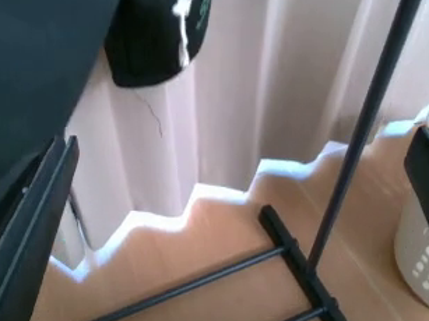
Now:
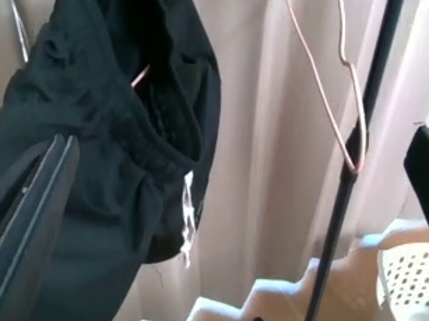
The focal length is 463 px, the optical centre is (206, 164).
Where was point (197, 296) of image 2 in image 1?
[195, 184]
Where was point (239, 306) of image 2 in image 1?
[244, 189]
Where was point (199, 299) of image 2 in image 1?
[196, 186]
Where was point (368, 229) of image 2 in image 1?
[398, 114]
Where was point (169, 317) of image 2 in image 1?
[163, 207]
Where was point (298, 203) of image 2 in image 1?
[321, 60]
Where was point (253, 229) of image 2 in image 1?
[265, 89]
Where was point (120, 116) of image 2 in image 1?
out of view
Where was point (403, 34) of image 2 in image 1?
out of view
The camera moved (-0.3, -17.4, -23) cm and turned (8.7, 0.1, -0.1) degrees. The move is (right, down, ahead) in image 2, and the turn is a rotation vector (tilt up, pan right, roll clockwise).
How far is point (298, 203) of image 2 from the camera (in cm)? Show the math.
Match in image 1: (321, 60)
Lens distortion: small
With the camera's turn undone = (321, 60) rotated by (-8.7, -0.1, 0.1) degrees = (318, 132)
Parallax in y = 132 − 203 = -71 px
Pixels from centre = 132 − 164 = -32 px
Depth = (focal length × move down − pixels from centre × move ahead) ÷ parallax = (463 × (-17.4) − (-32) × (-23)) ÷ (-71) = (-8056.2 − 736) ÷ (-71) = -8792.2 ÷ (-71) = 123.8 cm
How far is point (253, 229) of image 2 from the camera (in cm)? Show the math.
Match in image 1: (265, 89)
Lens distortion: small
With the camera's turn undone = (265, 89) rotated by (-8.7, -0.1, 0.1) degrees = (263, 160)
Parallax in y = 160 − 229 = -69 px
Pixels from centre = 160 − 164 = -4 px
Depth = (focal length × move down − pixels from centre × move ahead) ÷ parallax = (463 × (-17.4) − (-4) × (-23)) ÷ (-69) = (-8056.2 − 92) ÷ (-69) = -8148.2 ÷ (-69) = 118.1 cm
